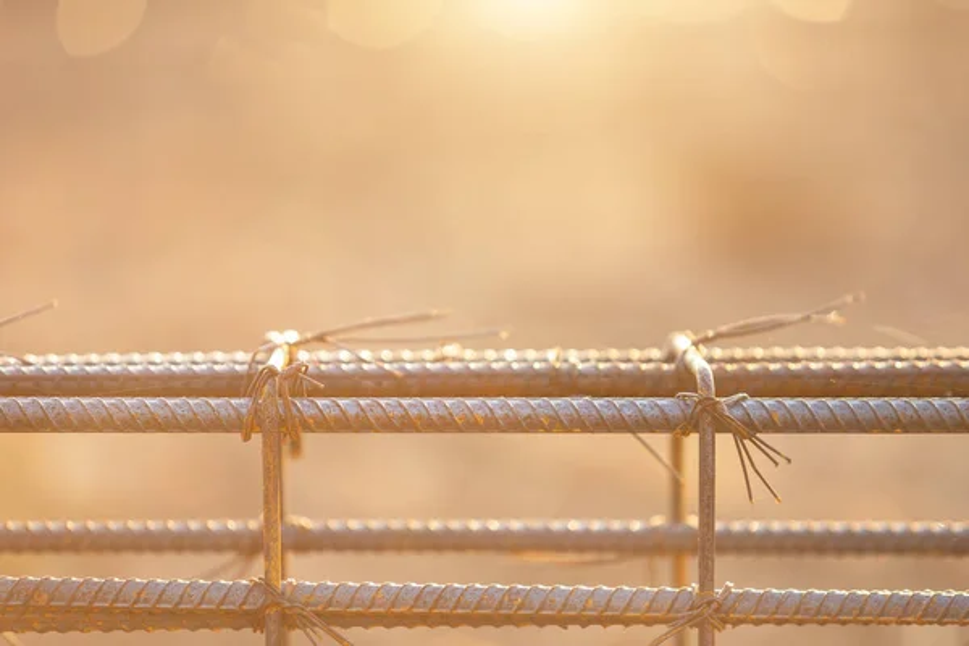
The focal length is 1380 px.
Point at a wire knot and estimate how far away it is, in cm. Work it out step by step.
Pixel: (735, 432)
Edges: (680, 393), (779, 496)
Apparent span = √((779 − 680)² + (496 − 393)²) = 143 px
Actual span ≈ 5.5 cm
Depth = focal length × actual span / apparent span = 1380 × 5.5 / 143 = 53.1 cm
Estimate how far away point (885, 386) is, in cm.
56.8
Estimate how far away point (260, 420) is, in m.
0.534
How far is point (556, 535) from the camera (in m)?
0.755
